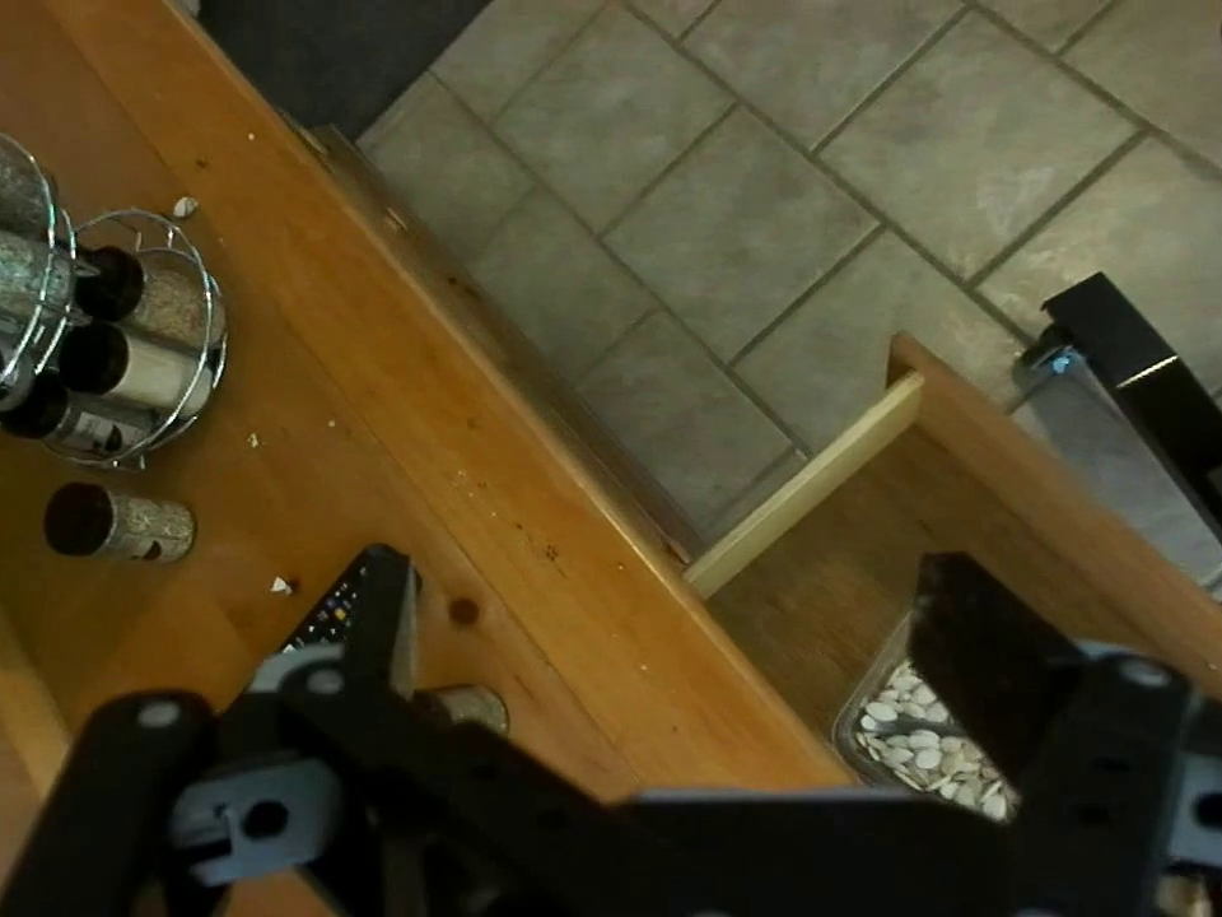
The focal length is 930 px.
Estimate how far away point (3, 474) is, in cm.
70.9
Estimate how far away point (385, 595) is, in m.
0.139
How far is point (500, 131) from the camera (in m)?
1.599
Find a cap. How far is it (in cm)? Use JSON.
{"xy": [77, 507], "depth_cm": 55.9}
